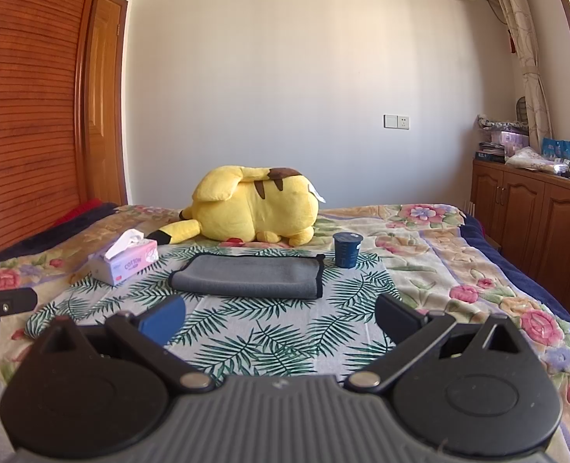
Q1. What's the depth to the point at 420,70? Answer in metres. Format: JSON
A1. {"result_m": 1.428}

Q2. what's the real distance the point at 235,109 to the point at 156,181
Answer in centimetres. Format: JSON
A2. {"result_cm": 74.9}

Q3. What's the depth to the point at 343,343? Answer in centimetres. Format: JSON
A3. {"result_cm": 36.6}

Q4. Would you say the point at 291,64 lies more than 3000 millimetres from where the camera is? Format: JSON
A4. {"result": false}

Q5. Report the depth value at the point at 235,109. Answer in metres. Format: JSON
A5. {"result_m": 1.645}

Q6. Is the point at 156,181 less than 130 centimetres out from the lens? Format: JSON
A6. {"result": false}

